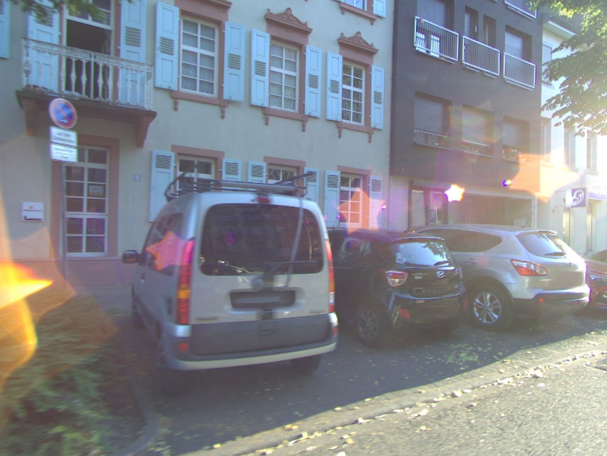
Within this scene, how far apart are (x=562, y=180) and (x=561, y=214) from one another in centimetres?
171

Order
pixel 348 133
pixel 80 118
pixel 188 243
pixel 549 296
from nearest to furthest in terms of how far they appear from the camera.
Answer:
1. pixel 188 243
2. pixel 549 296
3. pixel 80 118
4. pixel 348 133

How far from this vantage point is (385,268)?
208 inches

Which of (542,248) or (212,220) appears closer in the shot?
(212,220)

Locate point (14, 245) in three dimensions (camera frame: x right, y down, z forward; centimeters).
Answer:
(-585, 34, 794)

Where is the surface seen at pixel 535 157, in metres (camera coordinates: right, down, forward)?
(9.97, -2.91, 17.75)

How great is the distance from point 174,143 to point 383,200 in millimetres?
6931

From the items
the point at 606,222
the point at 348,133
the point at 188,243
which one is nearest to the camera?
the point at 188,243

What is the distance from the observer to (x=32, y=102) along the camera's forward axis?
7.76m

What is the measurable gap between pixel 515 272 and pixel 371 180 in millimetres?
7341

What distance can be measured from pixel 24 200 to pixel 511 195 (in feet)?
58.6

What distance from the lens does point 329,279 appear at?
393cm

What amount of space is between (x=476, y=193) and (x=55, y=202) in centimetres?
1671

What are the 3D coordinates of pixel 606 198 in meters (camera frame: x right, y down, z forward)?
(15.95, -1.52, 21.91)

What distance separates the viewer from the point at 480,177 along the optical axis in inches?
621

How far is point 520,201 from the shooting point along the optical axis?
18.2 meters

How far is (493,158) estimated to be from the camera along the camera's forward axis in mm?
16232

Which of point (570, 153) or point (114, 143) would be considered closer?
point (114, 143)

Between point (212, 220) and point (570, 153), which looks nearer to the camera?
point (212, 220)

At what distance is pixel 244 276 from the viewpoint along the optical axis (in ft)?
11.1

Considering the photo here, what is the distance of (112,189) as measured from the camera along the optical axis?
889 centimetres

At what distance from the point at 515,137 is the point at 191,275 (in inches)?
700

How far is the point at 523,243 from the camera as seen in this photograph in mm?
6131
